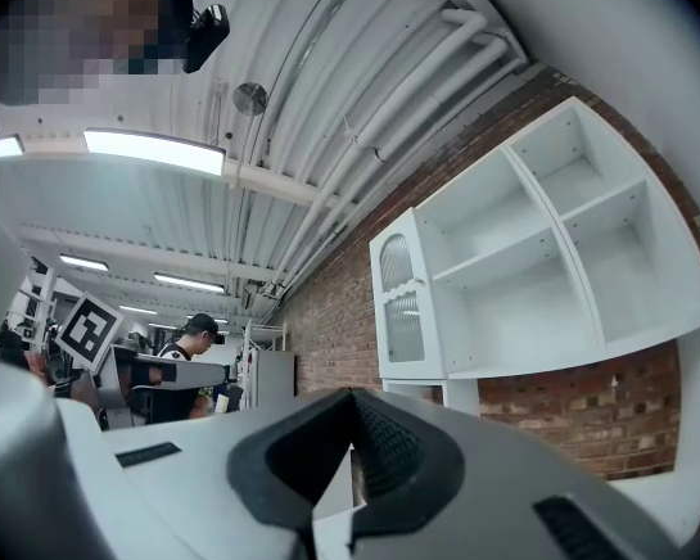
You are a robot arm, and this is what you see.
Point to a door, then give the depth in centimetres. (x=402, y=308), 70 cm
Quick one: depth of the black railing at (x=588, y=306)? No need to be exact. can't see any black railing
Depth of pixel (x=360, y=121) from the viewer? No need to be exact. 123 cm
